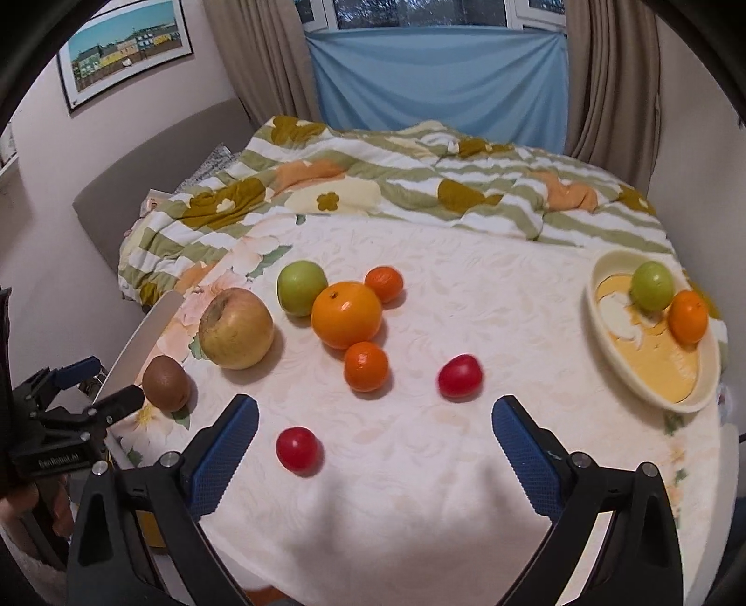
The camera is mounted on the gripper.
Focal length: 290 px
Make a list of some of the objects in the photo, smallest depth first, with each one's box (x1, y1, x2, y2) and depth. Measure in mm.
red tomato: [276, 427, 321, 473], 174 mm
red tomato: [437, 354, 484, 398], 191 mm
large orange: [344, 342, 389, 392], 200 mm
brown kiwi: [142, 355, 191, 413], 210 mm
large orange: [311, 282, 382, 349], 215 mm
green apple: [277, 260, 328, 317], 247 mm
large orange: [365, 266, 404, 303], 254 mm
striped floral duvet: [119, 116, 675, 305], 738 mm

